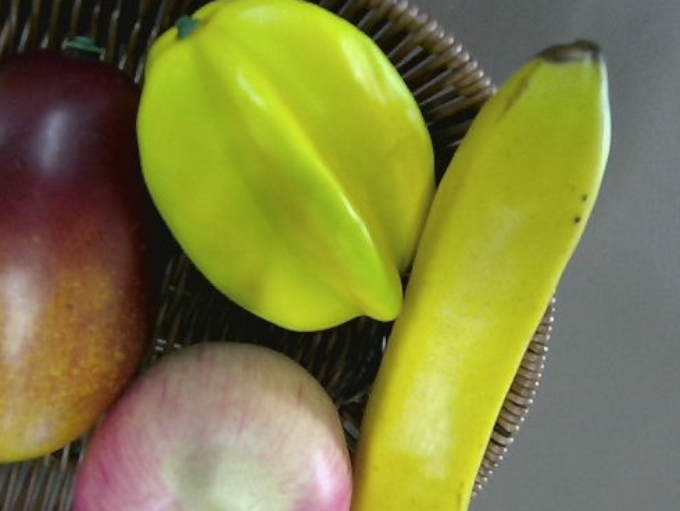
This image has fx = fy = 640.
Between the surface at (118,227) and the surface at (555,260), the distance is 10.8 centimetres.
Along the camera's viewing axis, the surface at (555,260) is 15.9 centimetres out.
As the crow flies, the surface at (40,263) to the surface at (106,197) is 2.2 centimetres.
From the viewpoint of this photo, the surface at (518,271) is 16.1 centimetres away.
